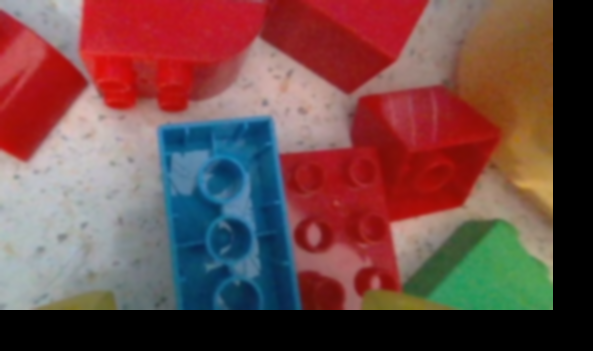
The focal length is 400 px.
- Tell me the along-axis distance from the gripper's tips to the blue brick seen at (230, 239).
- Around 20 mm to go.
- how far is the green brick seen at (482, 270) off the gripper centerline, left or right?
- That's 76 mm right.
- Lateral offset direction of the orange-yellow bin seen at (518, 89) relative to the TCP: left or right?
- right
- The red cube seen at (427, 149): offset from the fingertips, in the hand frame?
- The fingertips need to go 53 mm right, 27 mm up and 32 mm forward.
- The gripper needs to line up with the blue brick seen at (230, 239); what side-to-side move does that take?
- Looks like 2 mm left.
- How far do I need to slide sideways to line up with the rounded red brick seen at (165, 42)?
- Roughly 18 mm left.
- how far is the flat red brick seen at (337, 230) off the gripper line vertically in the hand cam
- About 6 mm up.
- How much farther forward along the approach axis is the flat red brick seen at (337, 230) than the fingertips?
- About 22 mm, forward only.
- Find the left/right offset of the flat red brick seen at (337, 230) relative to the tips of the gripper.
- Roughly 28 mm right for the flat red brick seen at (337, 230).
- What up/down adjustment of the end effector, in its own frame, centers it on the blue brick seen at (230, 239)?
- Just 5 mm up.
